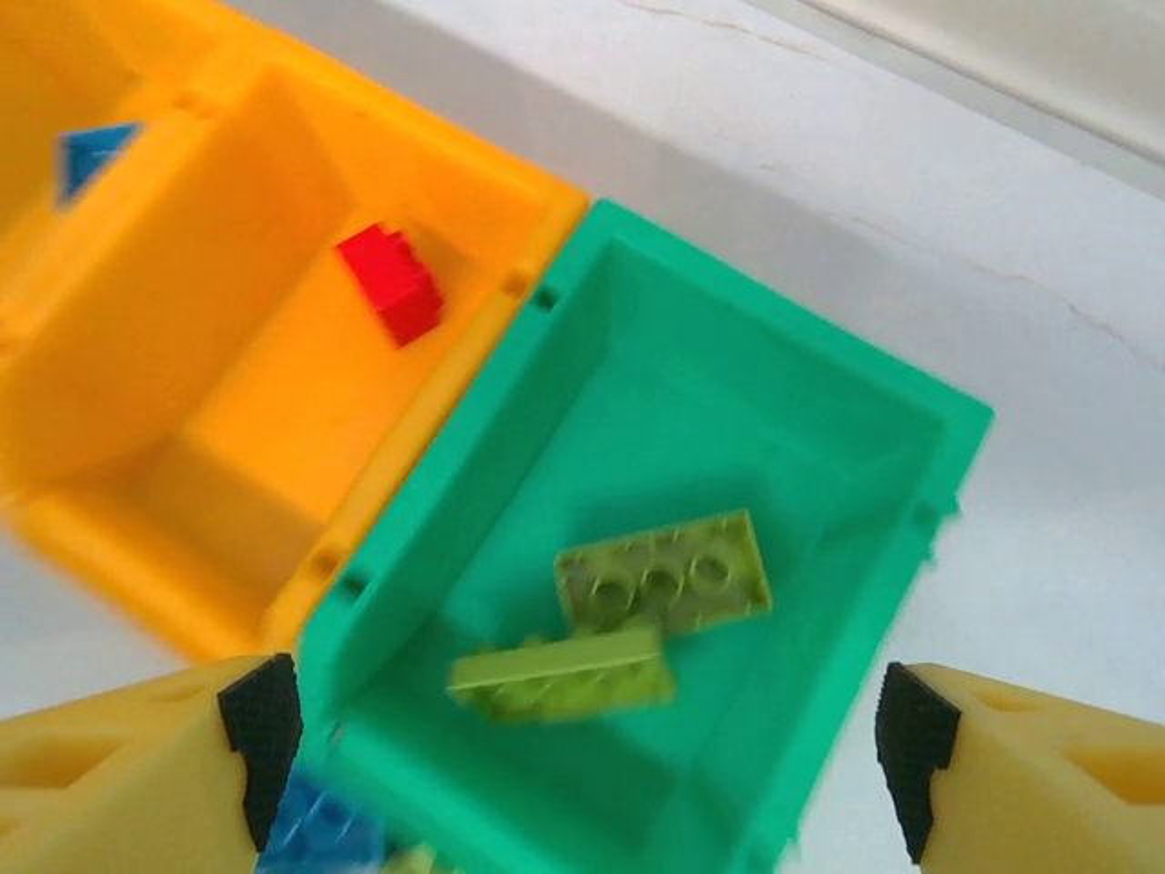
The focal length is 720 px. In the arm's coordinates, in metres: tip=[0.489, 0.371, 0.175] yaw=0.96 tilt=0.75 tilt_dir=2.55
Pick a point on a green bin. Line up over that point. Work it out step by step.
Green bin: pixel (874, 419)
Spot straight below the gripper: (593, 666)
Gap right in the picture ≈ 0.079 m
Gap up in the picture ≈ 0.067 m
Picture right, in the arm's axes = (cos(yaw), sin(yaw)) = (cos(0.96), sin(0.96)) = (0.574, 0.819)
Picture up, in the arm's axes = (-sin(yaw), cos(yaw)) = (-0.819, 0.574)
Move = gap right × picture right + gap up × picture up = 0.079 × (0.574, 0.819) + 0.067 × (-0.819, 0.574) = (-0.010, 0.103) m
Target = tip + move = (0.489, 0.371) + (-0.010, 0.103) = (0.479, 0.474) m
Length of the move = √((-0.010)² + 0.103²) = 0.103 m
Lined up already (within 0.02 m)? 0.103 ≥ 0.02, so no
